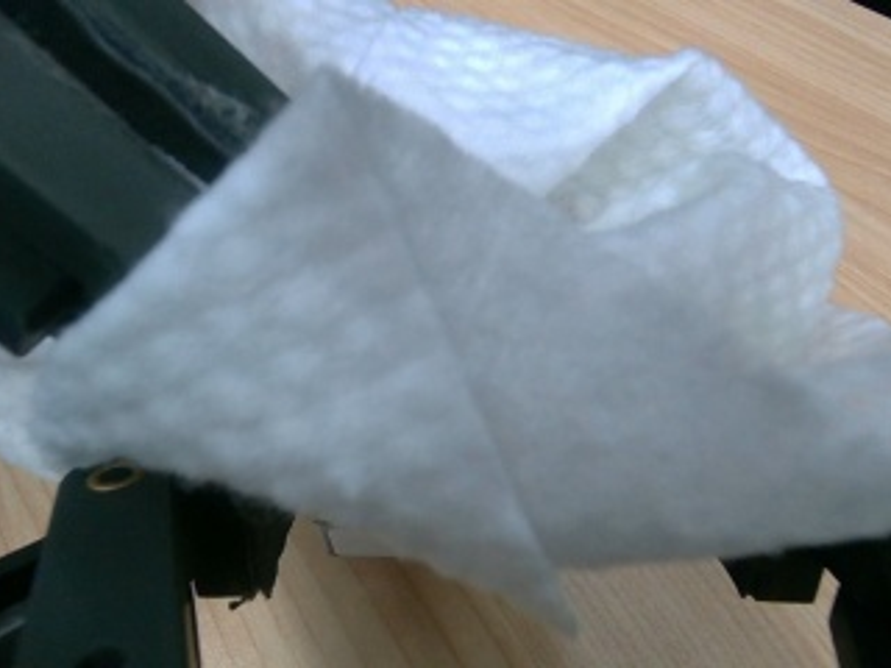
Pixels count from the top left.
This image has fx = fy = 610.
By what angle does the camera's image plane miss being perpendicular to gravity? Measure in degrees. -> roughly 37 degrees
